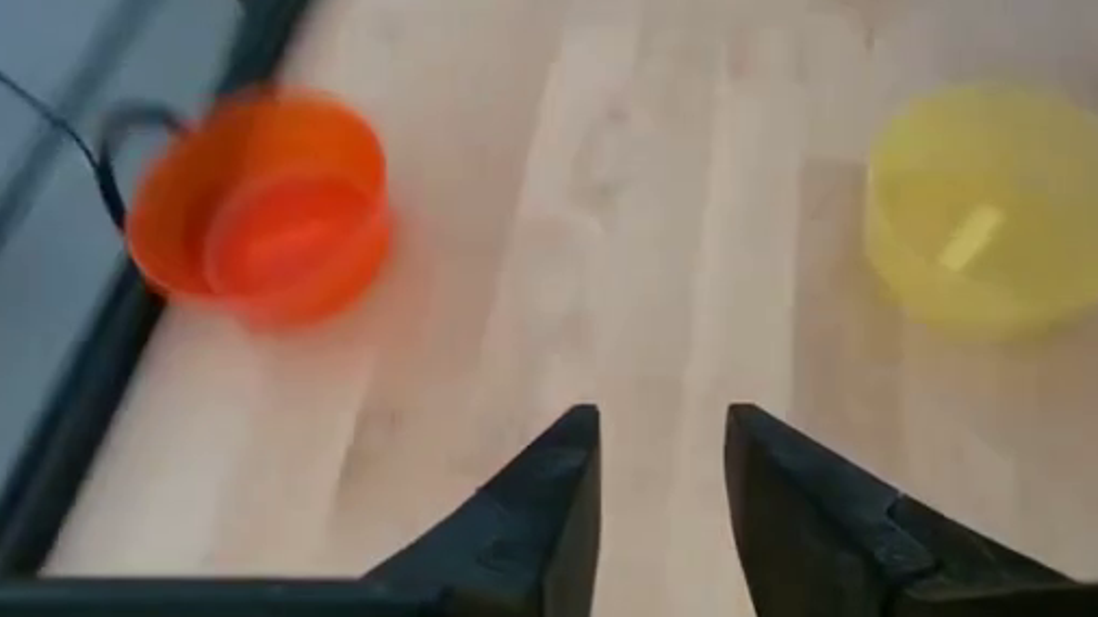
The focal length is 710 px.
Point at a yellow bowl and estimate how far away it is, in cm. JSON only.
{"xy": [1014, 213], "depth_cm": 33.4}
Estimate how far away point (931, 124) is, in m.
0.328
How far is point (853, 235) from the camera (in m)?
0.336
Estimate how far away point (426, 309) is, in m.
0.332
